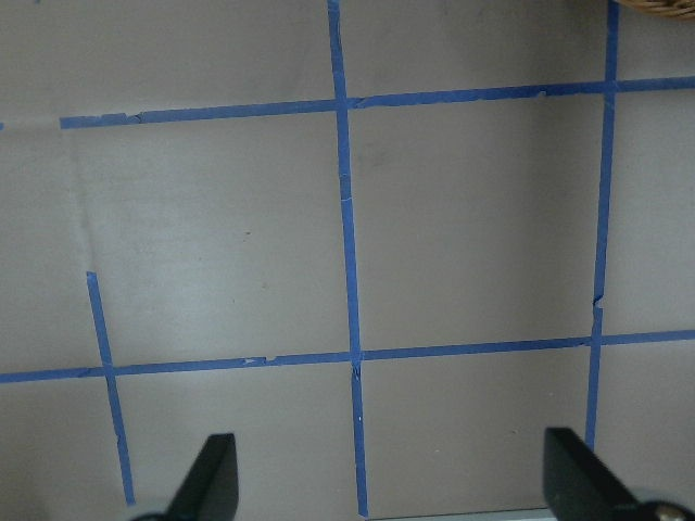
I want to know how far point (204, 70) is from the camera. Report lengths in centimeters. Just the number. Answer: 43.6
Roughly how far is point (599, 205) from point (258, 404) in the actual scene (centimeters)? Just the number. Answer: 38.2
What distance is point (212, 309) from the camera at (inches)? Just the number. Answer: 19.2
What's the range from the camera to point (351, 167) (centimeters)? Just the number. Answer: 45.8
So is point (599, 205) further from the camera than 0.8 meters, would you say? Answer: No
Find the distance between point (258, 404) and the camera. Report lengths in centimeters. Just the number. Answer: 51.3
